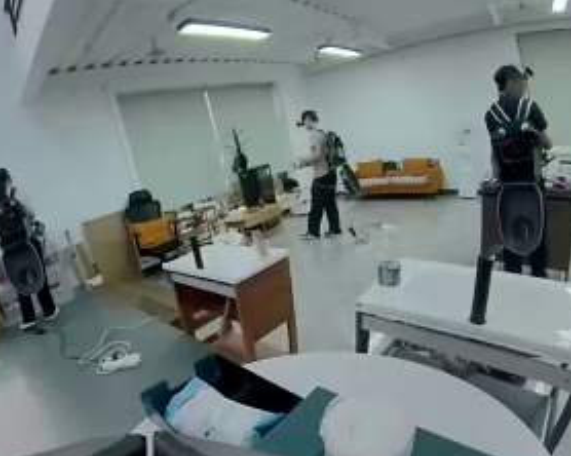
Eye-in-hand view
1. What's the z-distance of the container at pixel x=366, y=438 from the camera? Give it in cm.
18.1 centimeters.
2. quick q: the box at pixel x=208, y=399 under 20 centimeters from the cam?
No.
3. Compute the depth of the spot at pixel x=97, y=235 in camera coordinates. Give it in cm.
353.7 centimeters.
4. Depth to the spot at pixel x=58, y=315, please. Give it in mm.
2402 millimeters.
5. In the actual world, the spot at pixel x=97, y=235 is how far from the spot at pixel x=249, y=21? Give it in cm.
341.5 centimeters.
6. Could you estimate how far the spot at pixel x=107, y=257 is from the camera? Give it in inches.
143.0 inches.
